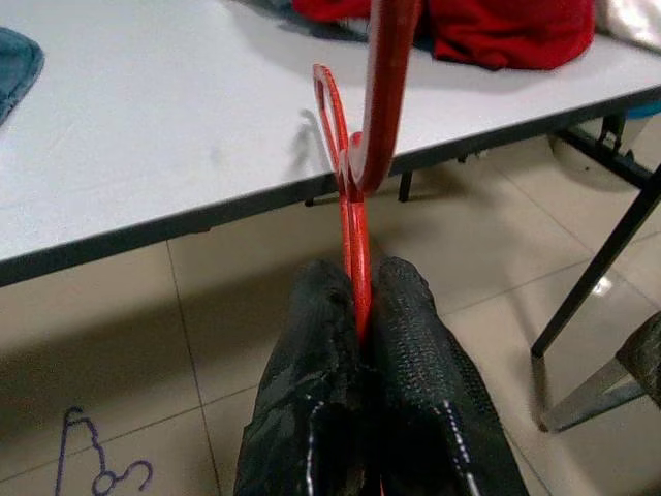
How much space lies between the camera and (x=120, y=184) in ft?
0.728

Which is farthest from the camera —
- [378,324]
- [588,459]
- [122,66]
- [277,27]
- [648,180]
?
[588,459]

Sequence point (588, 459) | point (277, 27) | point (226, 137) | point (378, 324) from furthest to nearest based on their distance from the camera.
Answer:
1. point (588, 459)
2. point (277, 27)
3. point (226, 137)
4. point (378, 324)

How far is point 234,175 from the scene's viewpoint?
22.8cm

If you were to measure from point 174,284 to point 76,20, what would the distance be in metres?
0.739

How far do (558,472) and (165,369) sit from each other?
82.2 cm

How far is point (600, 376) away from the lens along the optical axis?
0.661 meters

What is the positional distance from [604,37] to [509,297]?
2.557ft

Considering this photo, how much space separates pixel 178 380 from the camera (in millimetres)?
892

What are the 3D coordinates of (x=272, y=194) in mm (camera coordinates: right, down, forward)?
(-32, -28, 220)

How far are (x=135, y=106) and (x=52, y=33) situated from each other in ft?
0.617

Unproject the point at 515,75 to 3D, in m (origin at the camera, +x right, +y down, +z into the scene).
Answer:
(0.142, -0.133, 0.320)

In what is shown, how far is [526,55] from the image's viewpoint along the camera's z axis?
0.319m

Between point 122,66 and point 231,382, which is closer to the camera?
point 122,66

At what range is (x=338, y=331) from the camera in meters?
0.064

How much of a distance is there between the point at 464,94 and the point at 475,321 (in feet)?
2.666

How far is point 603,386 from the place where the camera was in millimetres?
671

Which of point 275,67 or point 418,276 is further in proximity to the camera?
point 275,67

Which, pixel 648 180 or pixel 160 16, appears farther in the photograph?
pixel 648 180

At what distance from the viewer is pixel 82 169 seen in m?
0.230

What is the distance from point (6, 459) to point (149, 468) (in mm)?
280

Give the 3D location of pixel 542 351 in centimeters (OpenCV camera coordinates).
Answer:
(47.0, 23.3, 92.9)

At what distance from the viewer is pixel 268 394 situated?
61mm
